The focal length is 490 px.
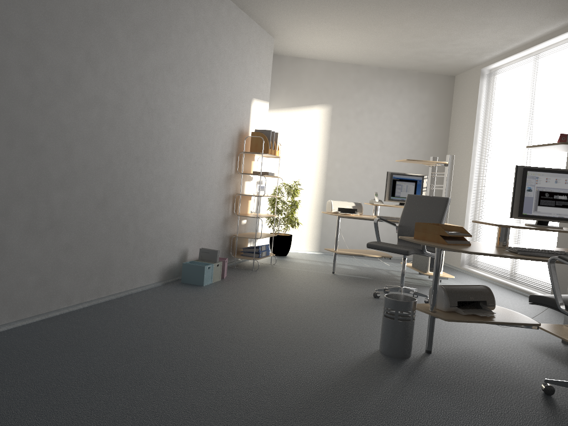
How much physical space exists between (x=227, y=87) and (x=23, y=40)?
9.03ft

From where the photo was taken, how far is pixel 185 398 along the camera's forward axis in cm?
230

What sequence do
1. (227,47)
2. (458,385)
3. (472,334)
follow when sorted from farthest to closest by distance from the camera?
(227,47), (472,334), (458,385)

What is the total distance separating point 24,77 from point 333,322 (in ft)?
8.90

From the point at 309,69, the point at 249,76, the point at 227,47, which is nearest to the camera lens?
the point at 227,47

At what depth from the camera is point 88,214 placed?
11.9 feet

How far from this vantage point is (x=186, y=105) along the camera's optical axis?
4.75m

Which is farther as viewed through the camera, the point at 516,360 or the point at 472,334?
the point at 472,334

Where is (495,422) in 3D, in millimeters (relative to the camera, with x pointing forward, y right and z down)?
(2318, 994, 989)

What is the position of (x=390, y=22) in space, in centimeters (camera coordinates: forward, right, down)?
(565, 122, -219)

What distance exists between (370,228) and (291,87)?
8.30 ft

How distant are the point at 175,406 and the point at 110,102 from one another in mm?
2442

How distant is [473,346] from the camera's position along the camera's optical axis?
350 cm

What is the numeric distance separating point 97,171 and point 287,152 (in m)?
4.21

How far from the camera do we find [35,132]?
3.12 meters

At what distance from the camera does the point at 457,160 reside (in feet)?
24.8

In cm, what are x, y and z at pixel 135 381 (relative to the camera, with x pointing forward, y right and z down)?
(244, -74, 84)

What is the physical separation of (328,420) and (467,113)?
6.25 metres

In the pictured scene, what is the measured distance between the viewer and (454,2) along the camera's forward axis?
492cm

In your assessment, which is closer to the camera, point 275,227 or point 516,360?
point 516,360

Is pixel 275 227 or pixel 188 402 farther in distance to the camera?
pixel 275 227

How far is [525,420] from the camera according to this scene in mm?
2376

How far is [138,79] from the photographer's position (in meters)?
4.03
